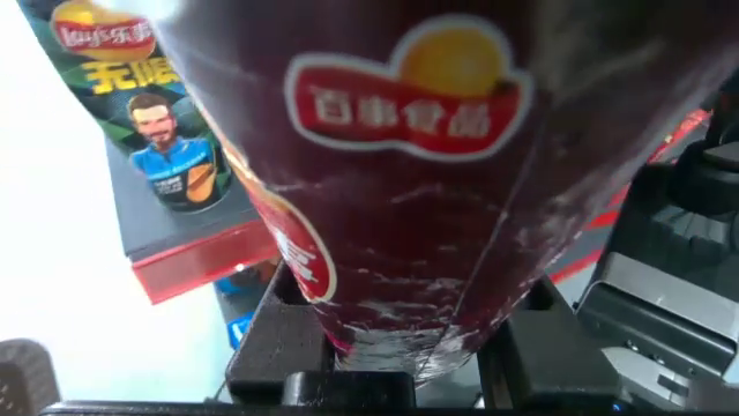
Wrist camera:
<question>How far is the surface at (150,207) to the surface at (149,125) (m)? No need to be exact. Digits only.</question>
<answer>0.09</answer>
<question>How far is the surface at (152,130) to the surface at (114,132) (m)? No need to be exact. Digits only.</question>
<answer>0.02</answer>
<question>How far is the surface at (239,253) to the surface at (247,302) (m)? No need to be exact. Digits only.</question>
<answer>0.40</answer>
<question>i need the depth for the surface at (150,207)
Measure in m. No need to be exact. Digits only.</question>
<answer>0.31</answer>
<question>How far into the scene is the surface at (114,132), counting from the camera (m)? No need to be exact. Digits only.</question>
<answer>0.24</answer>
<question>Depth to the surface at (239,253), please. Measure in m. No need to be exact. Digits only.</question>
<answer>0.32</answer>
